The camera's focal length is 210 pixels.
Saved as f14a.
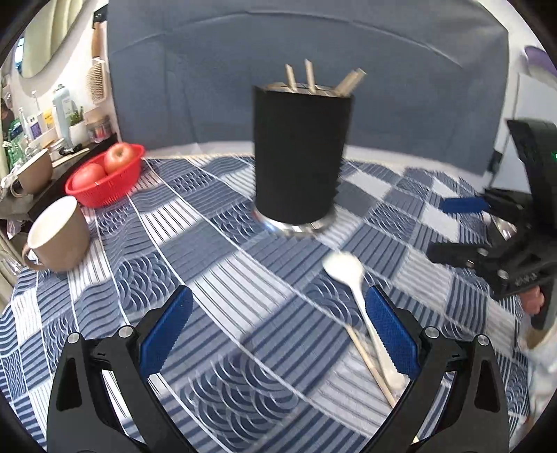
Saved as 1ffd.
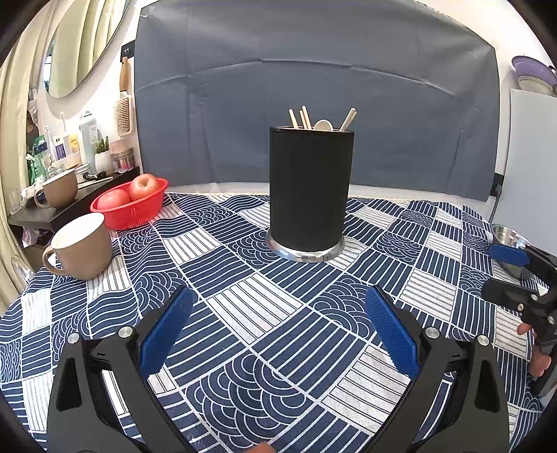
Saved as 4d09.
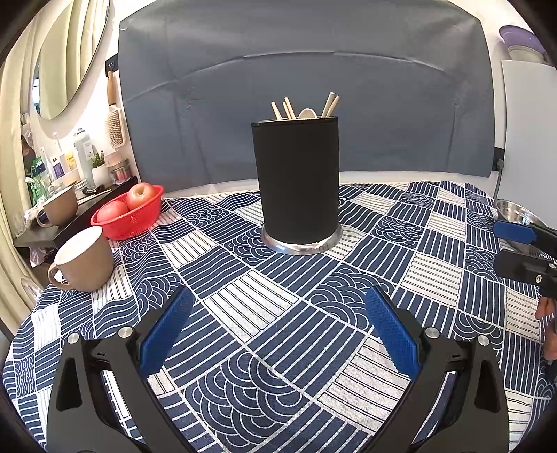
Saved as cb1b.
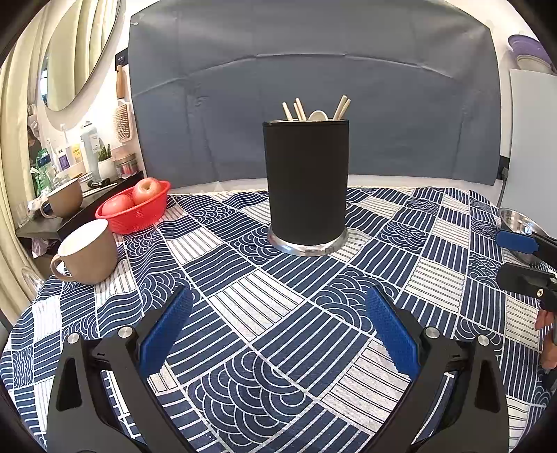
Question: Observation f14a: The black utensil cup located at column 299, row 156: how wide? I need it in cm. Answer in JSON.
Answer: {"value_cm": 9.2}

